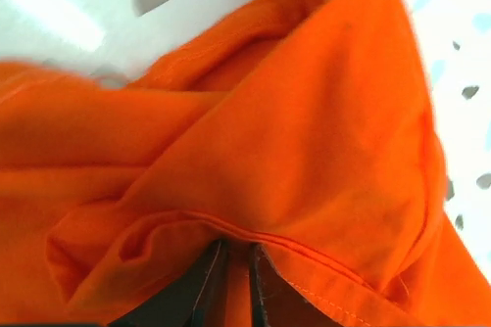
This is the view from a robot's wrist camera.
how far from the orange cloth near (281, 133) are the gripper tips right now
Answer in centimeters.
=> 4.8
